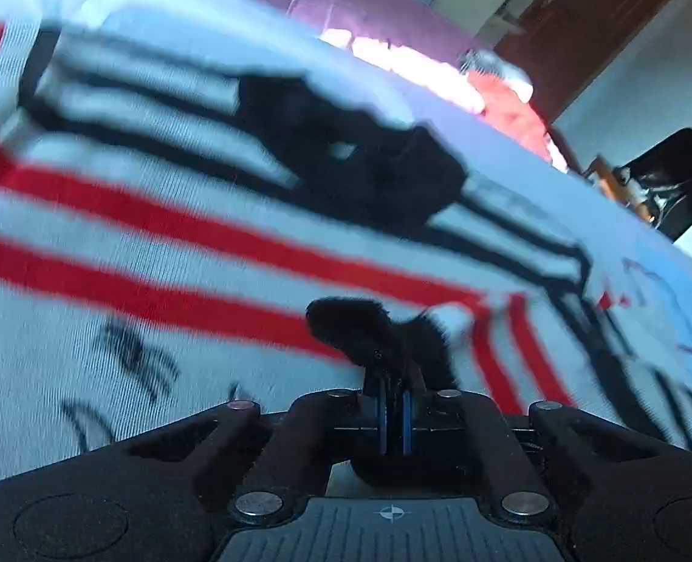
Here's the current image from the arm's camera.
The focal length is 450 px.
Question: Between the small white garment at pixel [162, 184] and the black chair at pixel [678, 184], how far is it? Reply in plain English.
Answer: The Euclidean distance from the black chair at pixel [678, 184] to the small white garment at pixel [162, 184] measures 2.75 metres.

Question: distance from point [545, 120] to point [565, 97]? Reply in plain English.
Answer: Measured point to point, point [545, 120] and point [565, 97] are 0.25 metres apart.

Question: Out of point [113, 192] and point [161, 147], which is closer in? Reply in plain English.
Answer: In the depth comparison of point [113, 192] and point [161, 147], the closer one is point [113, 192].

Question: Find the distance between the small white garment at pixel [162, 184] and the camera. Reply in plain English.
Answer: The camera's distance to the small white garment at pixel [162, 184] comes out to 0.14 metres.

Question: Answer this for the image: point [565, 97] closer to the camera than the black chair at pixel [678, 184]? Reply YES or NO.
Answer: NO

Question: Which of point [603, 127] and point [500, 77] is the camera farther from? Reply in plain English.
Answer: Between point [603, 127] and point [500, 77], the one lying at greater depth is point [603, 127].

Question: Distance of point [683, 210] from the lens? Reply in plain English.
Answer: Point [683, 210] appears at a camera distance of 2.00 metres.

